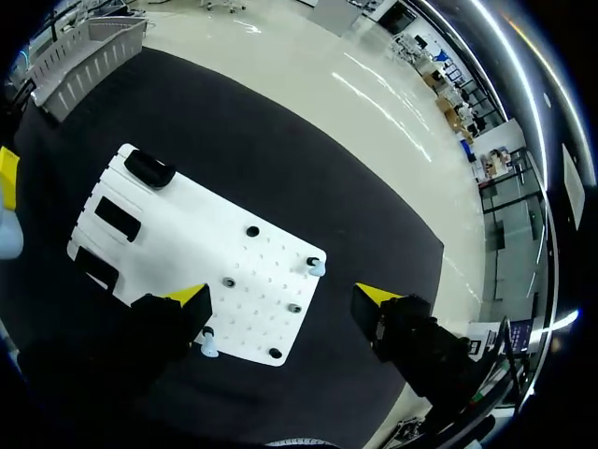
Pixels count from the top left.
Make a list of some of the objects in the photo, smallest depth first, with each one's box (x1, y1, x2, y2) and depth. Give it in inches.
light blue plastic peg: [201, 326, 219, 358], 5.6 in
light blue plastic peg: [307, 257, 326, 277], 8.0 in
white plastic board: [67, 144, 326, 366], 8.2 in

